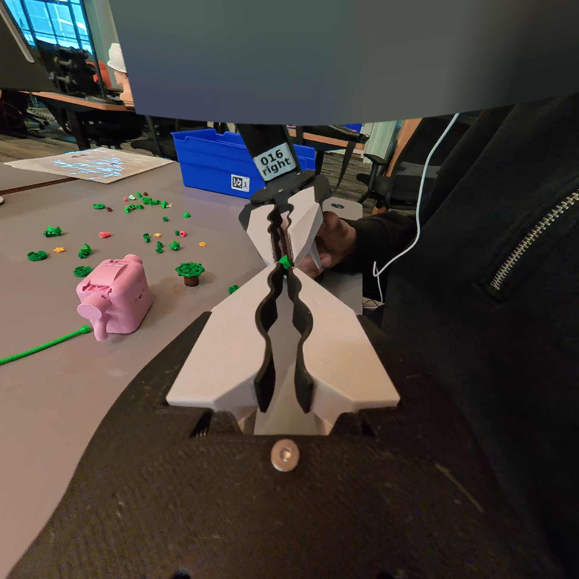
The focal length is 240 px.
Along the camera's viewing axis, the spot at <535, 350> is 13 centimeters out.
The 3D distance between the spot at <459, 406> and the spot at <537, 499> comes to 5 centimeters.
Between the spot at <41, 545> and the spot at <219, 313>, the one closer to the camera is the spot at <41, 545>.
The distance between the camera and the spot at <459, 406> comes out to 16 centimeters.
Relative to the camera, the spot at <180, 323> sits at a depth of 23 centimeters.
